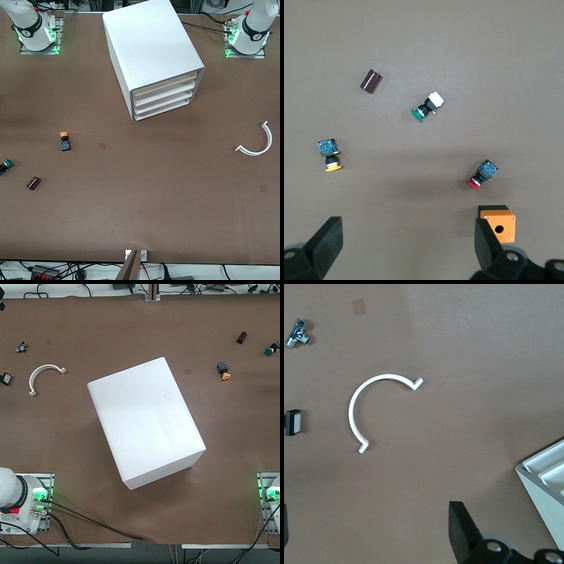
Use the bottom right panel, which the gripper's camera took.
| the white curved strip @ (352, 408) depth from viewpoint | 55.7 centimetres. |
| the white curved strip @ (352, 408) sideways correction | 6.0 centimetres left. |
